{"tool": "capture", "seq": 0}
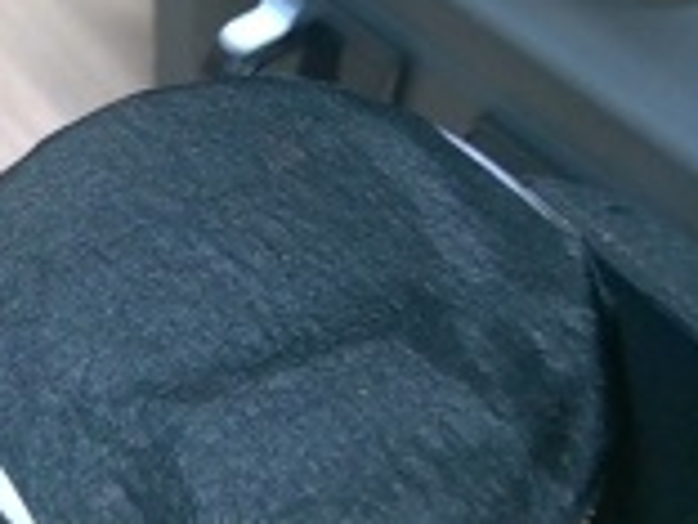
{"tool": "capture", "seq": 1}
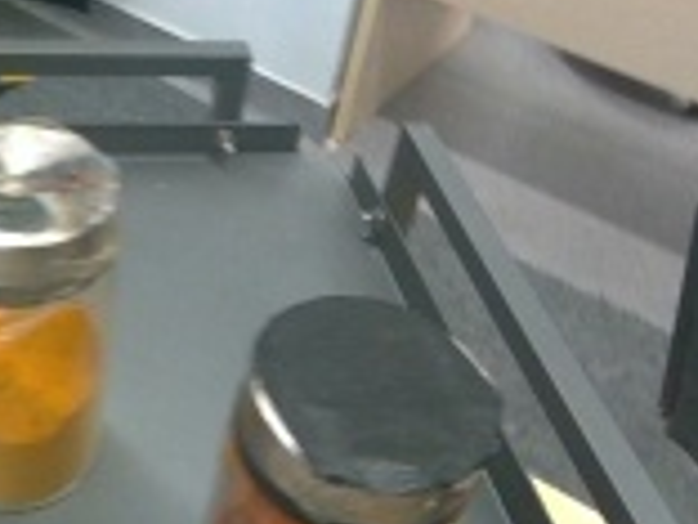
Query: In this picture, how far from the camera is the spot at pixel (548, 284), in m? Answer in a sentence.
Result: The distance from the camera to the spot at pixel (548, 284) comes out to 1.835 m.
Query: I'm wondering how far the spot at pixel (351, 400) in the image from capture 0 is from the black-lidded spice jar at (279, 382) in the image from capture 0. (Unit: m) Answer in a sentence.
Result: The direct distance between the black-lidded spice jar at (279, 382) in the image from capture 0 and the spot at pixel (351, 400) in the image from capture 0 works out to 0.006 m.
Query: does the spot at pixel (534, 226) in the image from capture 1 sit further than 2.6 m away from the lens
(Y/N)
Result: N
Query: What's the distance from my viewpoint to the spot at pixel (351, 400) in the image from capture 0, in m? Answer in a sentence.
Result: From the lens, the spot at pixel (351, 400) in the image from capture 0 is about 0.079 m away.
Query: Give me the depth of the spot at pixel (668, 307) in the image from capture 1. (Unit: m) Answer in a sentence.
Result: As far as I can tell, the spot at pixel (668, 307) in the image from capture 1 is 1.858 m from the camera.
